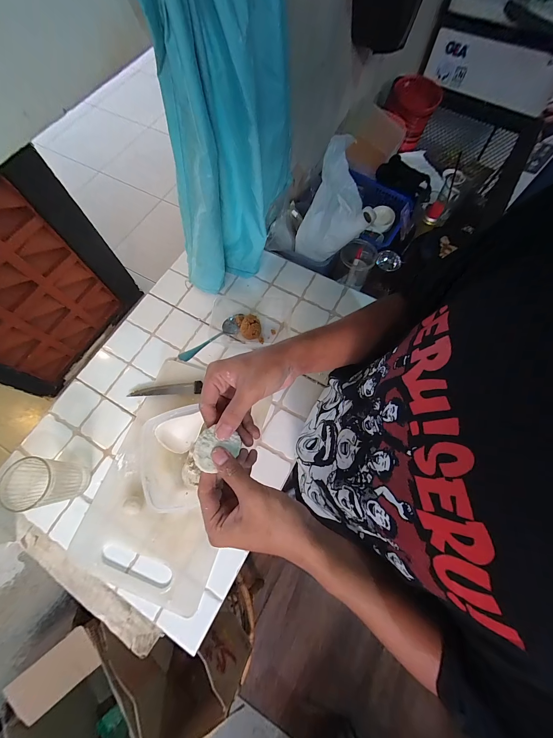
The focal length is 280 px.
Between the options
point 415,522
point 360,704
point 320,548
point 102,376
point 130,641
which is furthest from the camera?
point 360,704

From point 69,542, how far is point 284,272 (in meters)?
0.700

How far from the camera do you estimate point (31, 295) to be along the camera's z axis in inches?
47.43

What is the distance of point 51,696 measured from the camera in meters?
0.644

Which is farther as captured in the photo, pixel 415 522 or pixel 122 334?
pixel 122 334

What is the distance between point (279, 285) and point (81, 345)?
1388 millimetres

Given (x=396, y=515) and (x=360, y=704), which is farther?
(x=360, y=704)

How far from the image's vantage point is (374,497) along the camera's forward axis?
0.872 feet

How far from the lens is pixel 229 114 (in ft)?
1.343

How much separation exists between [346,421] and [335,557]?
14.6 cm

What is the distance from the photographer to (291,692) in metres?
1.082

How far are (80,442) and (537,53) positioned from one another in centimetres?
243.9

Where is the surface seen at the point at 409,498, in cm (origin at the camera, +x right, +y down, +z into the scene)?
(10.9, 10.5, 22.9)

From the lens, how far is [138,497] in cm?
50.6

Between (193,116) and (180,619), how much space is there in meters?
0.748

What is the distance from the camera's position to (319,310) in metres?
0.660

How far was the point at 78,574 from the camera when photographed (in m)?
0.495

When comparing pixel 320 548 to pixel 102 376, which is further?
pixel 102 376

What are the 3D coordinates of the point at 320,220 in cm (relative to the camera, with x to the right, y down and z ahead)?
(10.6, -35.7, 67.2)

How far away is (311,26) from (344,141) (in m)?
0.262

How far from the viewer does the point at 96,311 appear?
153.8 cm

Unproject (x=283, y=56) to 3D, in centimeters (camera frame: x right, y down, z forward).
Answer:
(1.2, -48.6, 43.5)

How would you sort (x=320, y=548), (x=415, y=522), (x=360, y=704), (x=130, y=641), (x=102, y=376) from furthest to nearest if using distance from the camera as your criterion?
1. (x=360, y=704)
2. (x=102, y=376)
3. (x=130, y=641)
4. (x=320, y=548)
5. (x=415, y=522)
